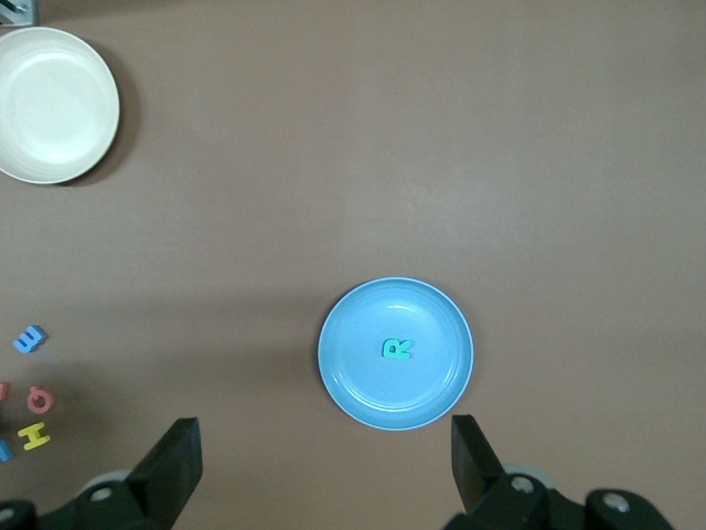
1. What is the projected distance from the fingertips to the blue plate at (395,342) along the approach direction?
15.1 in
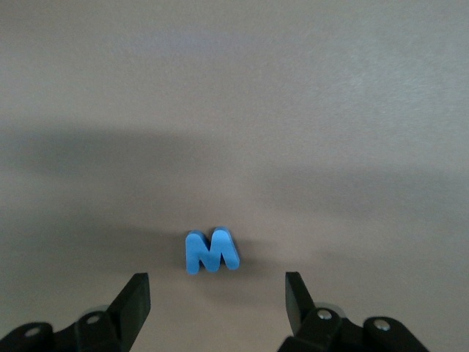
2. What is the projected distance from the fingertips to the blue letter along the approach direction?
1.4 in
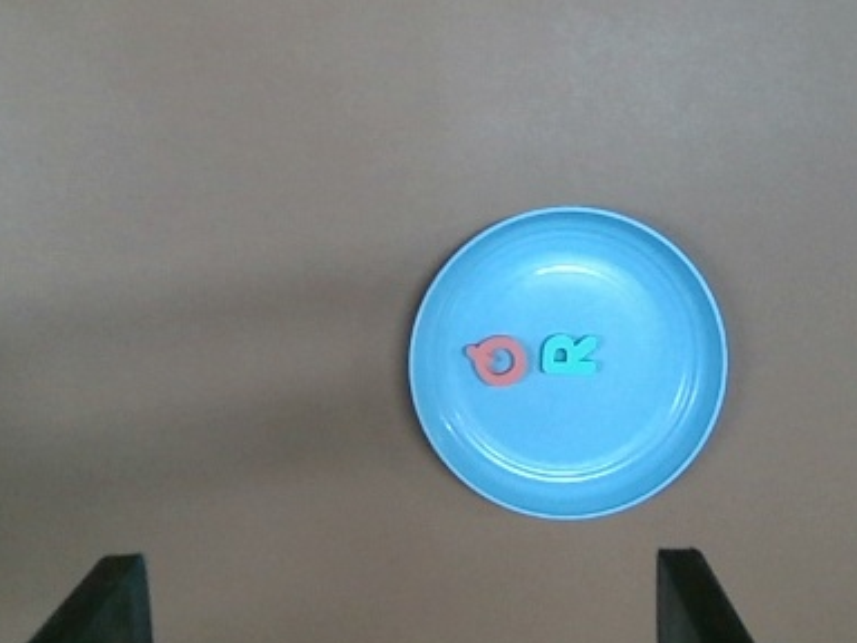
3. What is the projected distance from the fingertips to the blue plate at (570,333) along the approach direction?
15.1 in
